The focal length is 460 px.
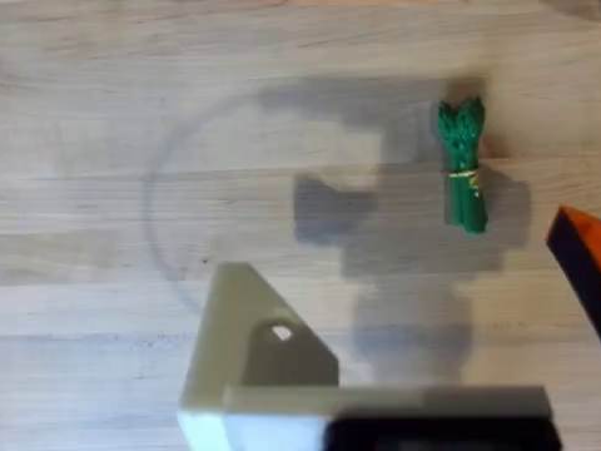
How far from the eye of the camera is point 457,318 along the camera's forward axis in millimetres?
366

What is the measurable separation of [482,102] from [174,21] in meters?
0.26

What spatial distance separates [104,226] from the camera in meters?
0.40

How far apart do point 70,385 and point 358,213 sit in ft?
0.93

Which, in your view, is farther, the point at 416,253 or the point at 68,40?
the point at 68,40

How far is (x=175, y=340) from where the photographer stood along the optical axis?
1.284 ft

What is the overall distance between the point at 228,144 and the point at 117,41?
0.13 meters

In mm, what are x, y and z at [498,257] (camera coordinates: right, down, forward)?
(163, 26, 362)

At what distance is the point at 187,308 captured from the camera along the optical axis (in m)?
0.39

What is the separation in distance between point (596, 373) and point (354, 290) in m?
0.21

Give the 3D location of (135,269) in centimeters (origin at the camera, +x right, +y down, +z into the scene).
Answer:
(-13.7, 3.7, 39.4)

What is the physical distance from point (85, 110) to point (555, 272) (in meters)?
0.41

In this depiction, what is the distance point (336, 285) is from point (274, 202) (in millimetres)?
86

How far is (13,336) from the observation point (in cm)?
40.6

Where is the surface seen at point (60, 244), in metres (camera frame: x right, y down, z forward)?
(-0.201, 0.017, 0.401)

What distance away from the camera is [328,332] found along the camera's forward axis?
378mm

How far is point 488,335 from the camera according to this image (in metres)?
0.36

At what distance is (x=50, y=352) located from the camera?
0.40 m

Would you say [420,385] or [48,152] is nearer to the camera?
[420,385]

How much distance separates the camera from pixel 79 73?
0.41 metres
